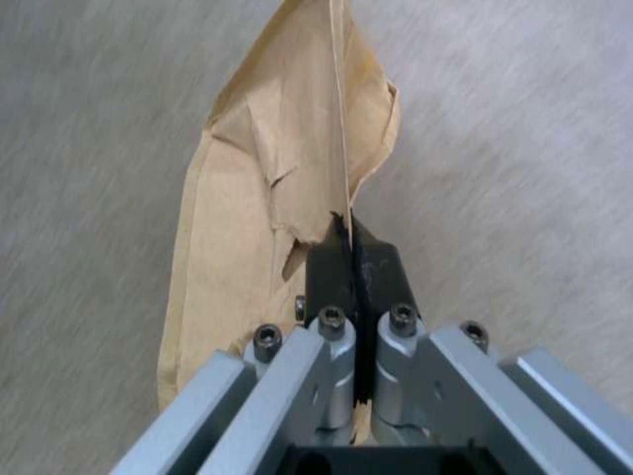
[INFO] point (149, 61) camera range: 238 mm
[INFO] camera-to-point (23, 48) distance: 222 mm
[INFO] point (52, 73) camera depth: 223 mm
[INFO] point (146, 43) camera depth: 241 mm
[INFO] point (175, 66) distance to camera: 241 mm
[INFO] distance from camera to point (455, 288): 241 mm
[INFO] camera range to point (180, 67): 241 mm
